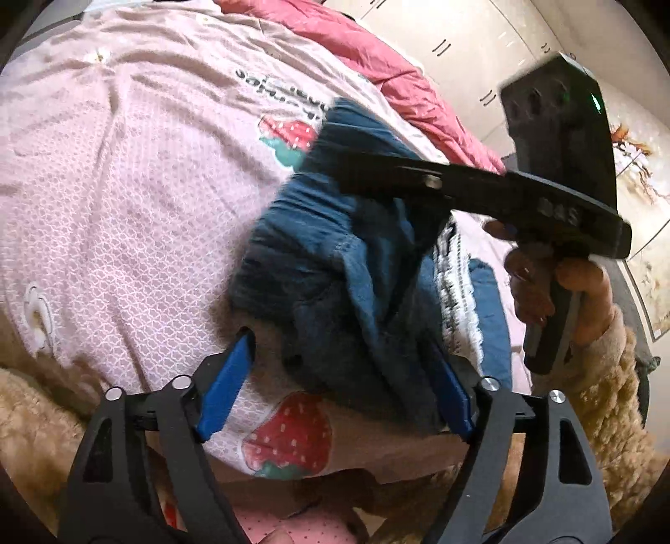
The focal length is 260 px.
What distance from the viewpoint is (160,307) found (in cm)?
9.1

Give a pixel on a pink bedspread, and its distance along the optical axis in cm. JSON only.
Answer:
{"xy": [126, 188], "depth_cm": 9.5}

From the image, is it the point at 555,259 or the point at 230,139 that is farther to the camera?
the point at 230,139

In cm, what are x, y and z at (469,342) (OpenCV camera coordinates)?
(11.5, 6.4, 19.2)

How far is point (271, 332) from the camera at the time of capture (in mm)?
121

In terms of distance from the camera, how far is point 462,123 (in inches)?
93.07

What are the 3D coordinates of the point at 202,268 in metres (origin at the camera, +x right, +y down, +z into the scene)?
(-0.063, 0.001, 0.111)

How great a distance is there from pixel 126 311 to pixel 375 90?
0.61m

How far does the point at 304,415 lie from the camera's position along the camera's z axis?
0.390ft

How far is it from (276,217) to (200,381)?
73 millimetres

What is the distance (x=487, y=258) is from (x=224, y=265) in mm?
501

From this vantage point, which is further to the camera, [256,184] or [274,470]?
[256,184]

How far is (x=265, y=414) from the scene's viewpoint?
0.351 feet

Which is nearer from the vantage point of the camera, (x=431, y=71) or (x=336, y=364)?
(x=336, y=364)

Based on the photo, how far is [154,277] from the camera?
0.308 feet

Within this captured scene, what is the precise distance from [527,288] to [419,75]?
941 millimetres

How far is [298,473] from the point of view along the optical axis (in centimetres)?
11.4

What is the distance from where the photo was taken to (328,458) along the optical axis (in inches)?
4.86
